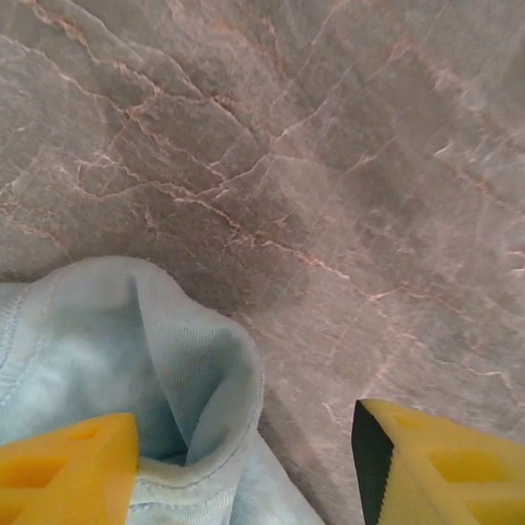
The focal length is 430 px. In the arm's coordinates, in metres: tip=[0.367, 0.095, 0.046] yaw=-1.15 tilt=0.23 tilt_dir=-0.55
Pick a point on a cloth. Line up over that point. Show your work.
Cloth: at (14, 361)
Spot straight below the gripper: (242, 417)
Error right in the image ~ -0.054 m
Error up in the image ~ 0.008 m
Image right, in the arm's axes = (cos(yaw), sin(yaw)) = (cos(-1.15), sin(-1.15)) = (0.408, -0.913)
Image up, in the arm's axes = (-sin(yaw), cos(yaw)) = (0.913, 0.408)
Move = error right * image right + error up * image up = -0.054 * (0.408, -0.913) + 0.008 * (0.913, 0.408) = (-0.015, 0.053) m
Goal = tip + move = (0.367, 0.095) + (-0.015, 0.053) = (0.352, 0.148) m
Distance to move = sqrt((-0.015)**2 + 0.053**2) = 0.055 m
Lined up before the move (within 0.02 m)? 0.055 >= 0.02, so no
